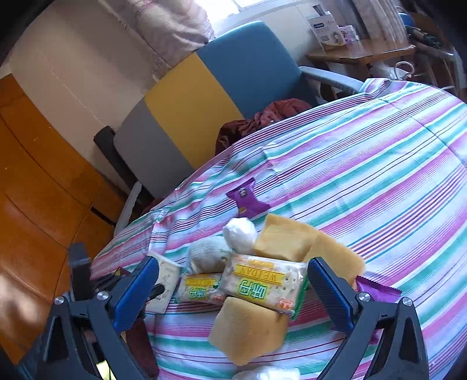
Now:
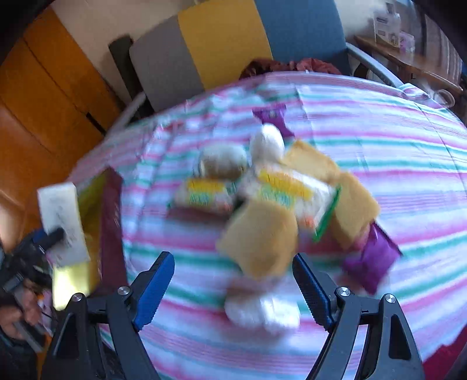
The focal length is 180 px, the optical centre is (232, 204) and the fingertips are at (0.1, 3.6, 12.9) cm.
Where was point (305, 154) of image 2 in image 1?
[278, 229]
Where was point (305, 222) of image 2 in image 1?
[280, 305]
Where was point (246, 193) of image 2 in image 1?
[227, 289]
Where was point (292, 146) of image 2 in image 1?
[266, 223]
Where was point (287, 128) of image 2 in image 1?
[260, 201]
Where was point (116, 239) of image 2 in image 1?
[141, 334]
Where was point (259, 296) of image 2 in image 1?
[257, 371]
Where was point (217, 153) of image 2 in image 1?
[201, 251]
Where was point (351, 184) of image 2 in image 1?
[327, 246]
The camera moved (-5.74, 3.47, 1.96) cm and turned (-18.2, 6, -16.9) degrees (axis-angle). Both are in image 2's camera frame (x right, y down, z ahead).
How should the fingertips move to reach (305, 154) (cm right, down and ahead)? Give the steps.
In image 1: (278, 229)
Lens distortion: too large to triangulate
Depth ~ 20.3 cm
Right of the camera ~ 9.0 cm
Down from the camera ~ -6.2 cm
From the fingertips = (right, down, depth) - fingertips = (9.0, -6.2, 20.3) - (0.1, 3.6, 12.9) = (8.9, -9.8, 7.4) cm
Would the fingertips close on that exact spot? no
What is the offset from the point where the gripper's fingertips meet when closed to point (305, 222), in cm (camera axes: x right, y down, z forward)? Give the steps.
In image 1: (280, 305)
Lens distortion: large, but it has little effect on this depth
With the camera's turn undone = (280, 305) rotated by (18.2, -6, 16.9) degrees = (237, 245)
Parallax in x = 237 - 305 = -68 px
Pixels from centre = 237 - 232 = 5 px
Depth = (focal length * move right - pixels from centre * move ahead) / parallax = (180 * (-5.74) - 5 * 1.96) / (-68) = (-1033.2 - 9.8) / (-68) = -1043 / (-68) = 15.3 cm
Right of the camera ~ 6.6 cm
Down from the camera ~ 1.6 cm
From the fingertips = (right, down, depth) - fingertips = (6.6, 1.6, 15.3) - (0.1, 3.6, 12.9) = (6.5, -2.0, 2.4) cm
Would the fingertips close on that exact spot? no
